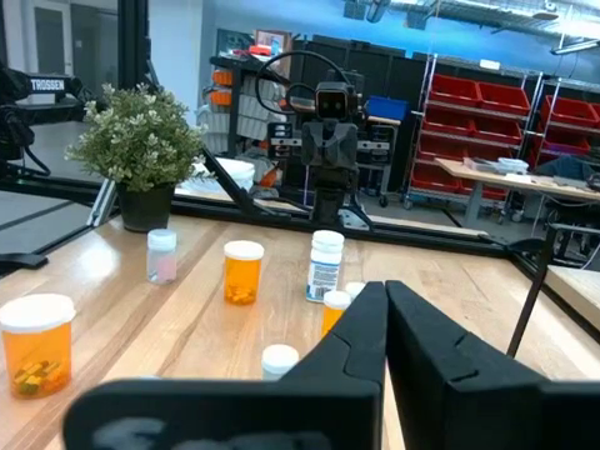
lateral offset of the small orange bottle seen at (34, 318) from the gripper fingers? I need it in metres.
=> 0.230 metres left
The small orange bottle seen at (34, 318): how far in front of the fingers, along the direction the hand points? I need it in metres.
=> Approximately 0.148 metres
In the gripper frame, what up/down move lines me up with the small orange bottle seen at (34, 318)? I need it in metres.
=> 0.105 metres down
